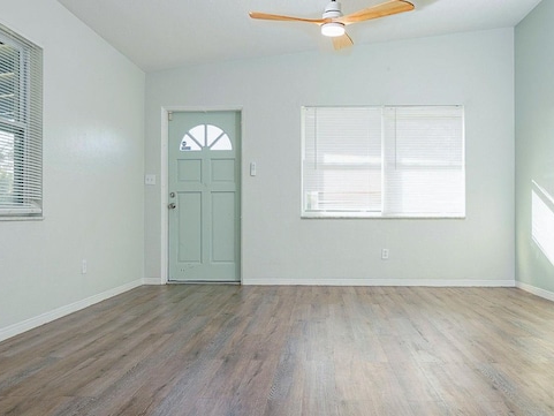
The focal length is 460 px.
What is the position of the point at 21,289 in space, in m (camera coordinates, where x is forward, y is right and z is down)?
(3.25, -1.75, 0.56)

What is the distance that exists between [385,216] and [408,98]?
1.36 meters

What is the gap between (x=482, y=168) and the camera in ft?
16.7

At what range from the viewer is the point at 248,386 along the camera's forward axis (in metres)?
2.12

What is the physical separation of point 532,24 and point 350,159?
2307mm

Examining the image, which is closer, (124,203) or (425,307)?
(425,307)

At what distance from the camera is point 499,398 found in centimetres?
193

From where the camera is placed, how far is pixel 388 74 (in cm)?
521

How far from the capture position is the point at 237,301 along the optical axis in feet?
14.0

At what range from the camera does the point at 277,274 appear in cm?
525

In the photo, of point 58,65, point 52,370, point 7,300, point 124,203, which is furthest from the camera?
point 124,203

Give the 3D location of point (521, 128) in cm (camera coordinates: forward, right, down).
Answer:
(490, 266, -87)

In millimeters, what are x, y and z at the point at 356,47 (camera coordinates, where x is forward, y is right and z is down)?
(5252, 914, -1837)

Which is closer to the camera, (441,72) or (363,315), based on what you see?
(363,315)

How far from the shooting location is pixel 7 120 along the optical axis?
322cm

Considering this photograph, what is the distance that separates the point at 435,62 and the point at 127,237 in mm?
3922

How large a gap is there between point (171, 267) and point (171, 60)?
7.72ft

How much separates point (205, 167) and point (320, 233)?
1.54 meters

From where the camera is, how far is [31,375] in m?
2.34

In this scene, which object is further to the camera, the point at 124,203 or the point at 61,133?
the point at 124,203

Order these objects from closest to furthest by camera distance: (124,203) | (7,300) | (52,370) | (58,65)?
(52,370) → (7,300) → (58,65) → (124,203)

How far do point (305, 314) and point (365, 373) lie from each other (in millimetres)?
1439

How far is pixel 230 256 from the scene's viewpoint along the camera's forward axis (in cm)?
542
